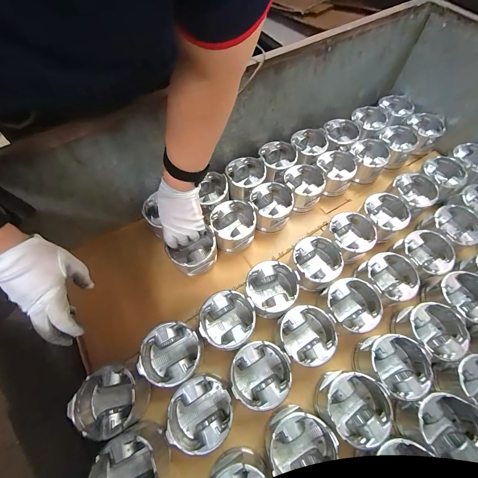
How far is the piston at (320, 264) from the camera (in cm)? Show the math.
Opposite edges: (317, 236), (317, 291)
Physical size ~ 11.6 cm
Size in the image = 291 - 236 = 55 px
Focal length ~ 240 px
Distance from the camera = focal length * physical size / size in the image = 240 * 11.6 / 55 = 50.6 cm
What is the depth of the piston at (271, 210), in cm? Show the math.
Opposite edges: (271, 182), (271, 233)
Physical size ~ 12.4 cm
Size in the image = 233 - 182 = 51 px
Distance from the camera = focal length * physical size / size in the image = 240 * 12.4 / 51 = 58.4 cm
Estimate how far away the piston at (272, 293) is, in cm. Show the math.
Opposite edges: (272, 260), (272, 318)
Physical size ~ 11.8 cm
Size in the image = 318 - 260 = 58 px
Distance from the camera = focal length * physical size / size in the image = 240 * 11.8 / 58 = 48.8 cm
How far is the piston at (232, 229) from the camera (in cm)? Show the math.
Opposite edges: (232, 200), (232, 253)
Physical size ~ 12.1 cm
Size in the image = 253 - 200 = 53 px
Distance from the camera = focal length * physical size / size in the image = 240 * 12.1 / 53 = 54.8 cm
